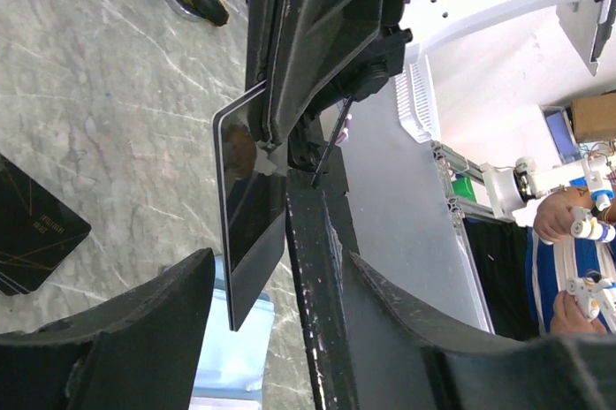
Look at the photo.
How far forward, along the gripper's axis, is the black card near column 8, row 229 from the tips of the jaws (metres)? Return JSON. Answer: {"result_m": 0.048}
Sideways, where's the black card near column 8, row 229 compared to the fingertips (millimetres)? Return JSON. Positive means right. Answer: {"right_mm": -157}
